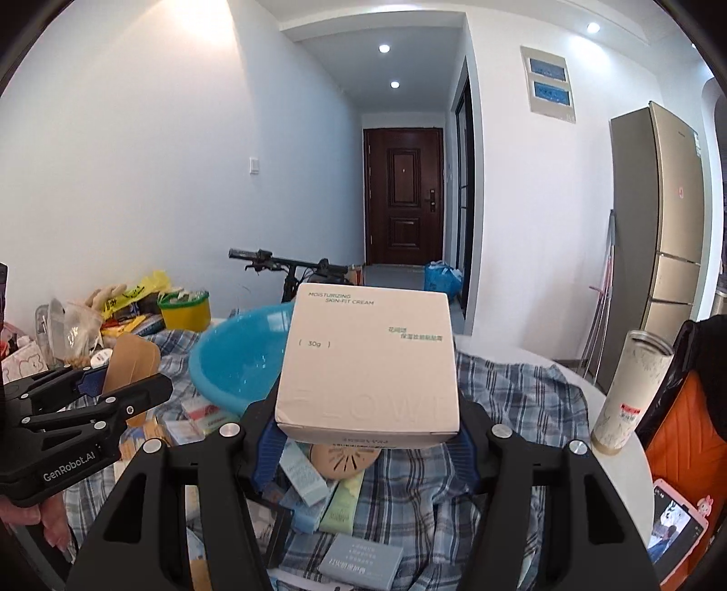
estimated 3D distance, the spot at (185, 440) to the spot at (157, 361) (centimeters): 20.1
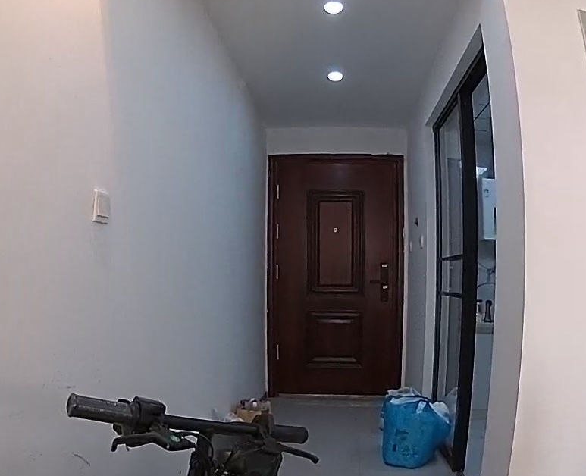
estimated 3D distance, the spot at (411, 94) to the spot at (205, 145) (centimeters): 174.3
